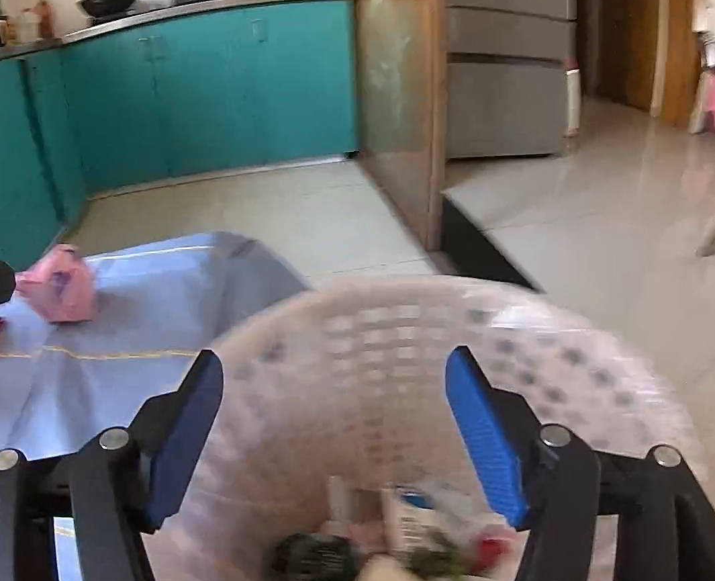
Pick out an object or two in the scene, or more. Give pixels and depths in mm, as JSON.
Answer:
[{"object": "white plastic basket", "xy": [579, 352], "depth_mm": 242}, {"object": "wooden pillar", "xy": [435, 50], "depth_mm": 861}, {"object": "pink wrapper", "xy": [60, 289], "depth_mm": 297}, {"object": "steel fridge", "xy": [505, 17], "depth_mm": 1425}]

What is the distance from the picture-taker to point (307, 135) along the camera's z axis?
1717 mm

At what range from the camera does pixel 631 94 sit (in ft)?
10.79

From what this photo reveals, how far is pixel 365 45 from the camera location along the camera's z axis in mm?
1411

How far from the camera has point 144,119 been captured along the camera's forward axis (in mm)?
1477

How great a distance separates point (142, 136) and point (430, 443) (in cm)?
173.2

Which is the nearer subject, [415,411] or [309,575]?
[309,575]

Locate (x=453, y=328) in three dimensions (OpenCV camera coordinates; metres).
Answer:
(0.068, 0.027, 0.286)

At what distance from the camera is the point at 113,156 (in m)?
1.52

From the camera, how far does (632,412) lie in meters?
0.20

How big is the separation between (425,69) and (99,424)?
1.05 m

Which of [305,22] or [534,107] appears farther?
[534,107]

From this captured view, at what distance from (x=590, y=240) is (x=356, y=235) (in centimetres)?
80.6

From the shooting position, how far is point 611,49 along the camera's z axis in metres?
3.32

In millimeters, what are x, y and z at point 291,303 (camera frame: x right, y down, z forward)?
(-41, 9, 256)

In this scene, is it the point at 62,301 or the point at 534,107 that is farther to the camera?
the point at 534,107

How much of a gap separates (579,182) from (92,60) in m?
2.22

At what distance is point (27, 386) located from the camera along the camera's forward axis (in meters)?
0.25
